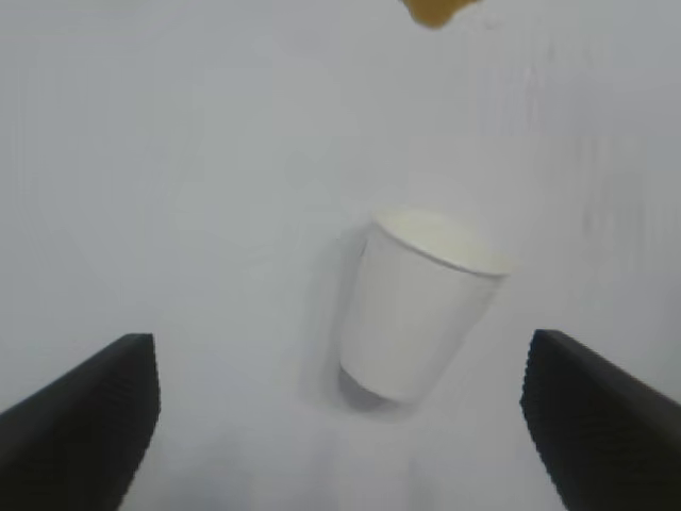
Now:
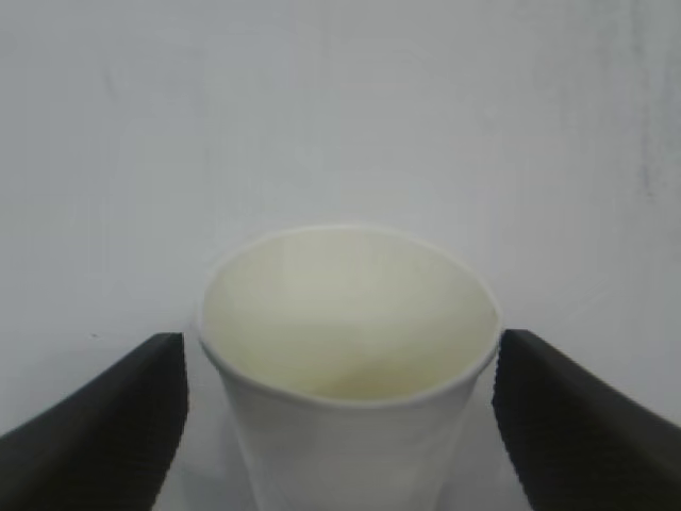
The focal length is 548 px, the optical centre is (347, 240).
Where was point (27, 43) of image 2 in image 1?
[267, 85]
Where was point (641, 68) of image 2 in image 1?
[593, 177]
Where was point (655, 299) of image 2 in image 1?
[585, 315]
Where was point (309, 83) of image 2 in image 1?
[410, 145]
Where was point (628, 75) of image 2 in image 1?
[586, 179]
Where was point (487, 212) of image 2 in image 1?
[496, 241]
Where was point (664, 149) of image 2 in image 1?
[600, 224]
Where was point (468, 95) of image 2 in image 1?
[498, 171]
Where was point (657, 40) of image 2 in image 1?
[602, 165]
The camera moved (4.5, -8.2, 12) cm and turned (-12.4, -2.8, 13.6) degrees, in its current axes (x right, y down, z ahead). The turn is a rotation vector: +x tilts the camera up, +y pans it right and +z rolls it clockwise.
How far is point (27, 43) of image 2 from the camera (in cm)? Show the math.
Match in image 1: (267, 85)
Lens distortion: small
Without the rotation = (267, 85) rotated by (12.4, 2.8, -13.6) degrees = (237, -28)
Disparity in x = 237 - 27 = 210 px
Pixels from centre = 237 - 347 = -110 px
Depth = (focal length · move right - pixels from centre · move ahead) / disparity = (548 · 4.5 - (-110) · 12) / 210 = (2466 - (-1320)) / 210 = 3786 / 210 = 18.0 cm
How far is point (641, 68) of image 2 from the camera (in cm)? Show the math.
Match in image 1: (593, 177)
Lens distortion: small
Without the rotation = (593, 177) rotated by (12.4, 2.8, -13.6) degrees = (604, -16)
Disparity in y = -16 - 68 = -84 px
Pixels from centre = -16 - 240 = -256 px
Depth = (focal length · move down - pixels from centre · move ahead) / disparity = (548 · (-8.2) - (-256) · 12) / (-84) = (-4493.6 - (-3072)) / (-84) = -1421.6 / (-84) = 16.9 cm
